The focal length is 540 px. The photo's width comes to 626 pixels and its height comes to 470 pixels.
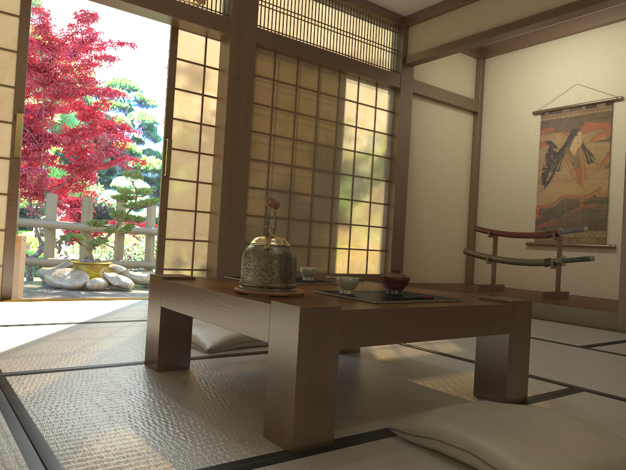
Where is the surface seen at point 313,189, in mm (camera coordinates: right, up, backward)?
(9, 441, -5251)

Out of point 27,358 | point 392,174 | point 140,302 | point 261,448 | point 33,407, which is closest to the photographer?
point 261,448

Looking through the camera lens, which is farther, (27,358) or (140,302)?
(140,302)

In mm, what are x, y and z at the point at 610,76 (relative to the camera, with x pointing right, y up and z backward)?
(2994, 1597, -5457)

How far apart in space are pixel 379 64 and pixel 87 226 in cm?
387

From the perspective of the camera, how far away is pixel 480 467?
1.22 m

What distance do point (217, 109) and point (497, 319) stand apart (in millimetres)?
3529

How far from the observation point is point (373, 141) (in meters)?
5.70

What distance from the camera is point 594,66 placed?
559 centimetres

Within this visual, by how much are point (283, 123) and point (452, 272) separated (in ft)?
9.34

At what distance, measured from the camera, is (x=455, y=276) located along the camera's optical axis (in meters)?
6.54

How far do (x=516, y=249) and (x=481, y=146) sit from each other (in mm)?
1353

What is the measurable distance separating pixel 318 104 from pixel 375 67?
823mm

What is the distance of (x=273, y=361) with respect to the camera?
1.37 meters

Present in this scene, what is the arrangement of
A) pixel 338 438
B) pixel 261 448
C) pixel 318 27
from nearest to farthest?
pixel 261 448
pixel 338 438
pixel 318 27

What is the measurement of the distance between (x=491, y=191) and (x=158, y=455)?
591 cm

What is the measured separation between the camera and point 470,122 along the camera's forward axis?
261 inches

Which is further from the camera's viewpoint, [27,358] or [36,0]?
[36,0]

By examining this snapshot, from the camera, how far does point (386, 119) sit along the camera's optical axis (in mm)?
5814

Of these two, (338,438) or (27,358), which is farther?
(27,358)

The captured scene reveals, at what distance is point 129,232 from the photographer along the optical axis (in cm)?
621

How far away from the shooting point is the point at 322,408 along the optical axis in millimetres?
1343

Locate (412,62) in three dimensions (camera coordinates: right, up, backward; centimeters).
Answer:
(105, 183, -573)
